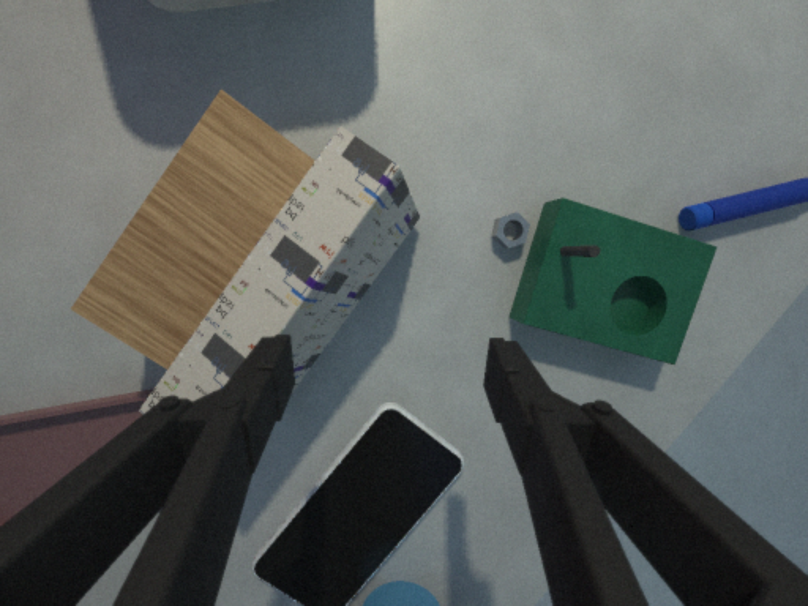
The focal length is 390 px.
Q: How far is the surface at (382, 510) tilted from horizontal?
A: 0°
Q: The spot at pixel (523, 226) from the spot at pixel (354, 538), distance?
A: 229 mm
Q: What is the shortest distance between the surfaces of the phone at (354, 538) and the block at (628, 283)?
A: 90 mm
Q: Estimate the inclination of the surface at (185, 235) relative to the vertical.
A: 90°
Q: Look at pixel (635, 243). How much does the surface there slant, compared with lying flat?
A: 0°
